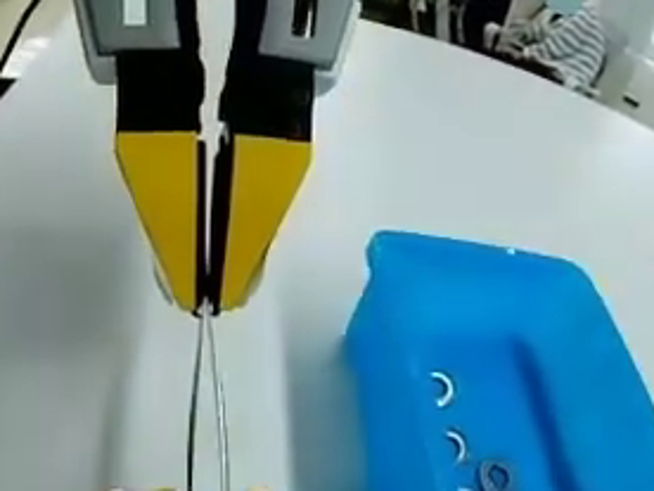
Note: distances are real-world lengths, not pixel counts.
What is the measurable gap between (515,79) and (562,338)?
582 mm

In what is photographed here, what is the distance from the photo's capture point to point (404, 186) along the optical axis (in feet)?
1.113

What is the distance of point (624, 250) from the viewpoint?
39.0 cm

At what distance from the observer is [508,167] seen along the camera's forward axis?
1.396ft

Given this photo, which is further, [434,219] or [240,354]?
[434,219]

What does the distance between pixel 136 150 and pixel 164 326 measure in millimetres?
102

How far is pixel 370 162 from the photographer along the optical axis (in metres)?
0.350

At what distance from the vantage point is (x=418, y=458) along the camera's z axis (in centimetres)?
13.9

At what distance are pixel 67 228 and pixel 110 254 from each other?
2.9 centimetres

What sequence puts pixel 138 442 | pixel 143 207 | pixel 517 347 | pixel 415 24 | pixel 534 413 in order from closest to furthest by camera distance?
pixel 143 207, pixel 138 442, pixel 534 413, pixel 517 347, pixel 415 24

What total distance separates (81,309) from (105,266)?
2.8 cm

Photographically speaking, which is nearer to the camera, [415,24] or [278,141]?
[278,141]

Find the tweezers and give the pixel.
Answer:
[223,428]

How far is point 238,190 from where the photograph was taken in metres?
0.122

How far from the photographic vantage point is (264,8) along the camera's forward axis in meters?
0.123

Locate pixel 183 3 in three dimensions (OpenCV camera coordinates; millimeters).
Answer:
(-34, -64, 116)

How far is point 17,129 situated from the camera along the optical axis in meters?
0.268

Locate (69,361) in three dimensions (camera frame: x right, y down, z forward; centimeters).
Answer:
(-9.6, 4.4, 16.7)
